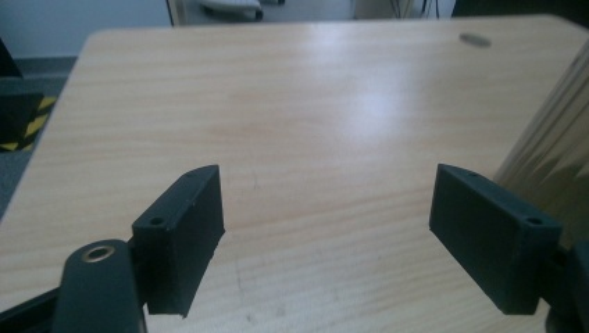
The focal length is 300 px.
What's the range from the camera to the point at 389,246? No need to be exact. It's roughly 21 cm from the lens.
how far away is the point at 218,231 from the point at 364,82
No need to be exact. Somewhere around 30 cm.
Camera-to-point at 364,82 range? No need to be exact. The depth is 35 cm.
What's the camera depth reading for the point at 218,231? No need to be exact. I'd estimate 9 cm.
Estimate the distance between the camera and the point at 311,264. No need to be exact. 19 cm from the camera.
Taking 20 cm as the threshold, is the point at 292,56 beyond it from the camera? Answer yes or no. Yes.
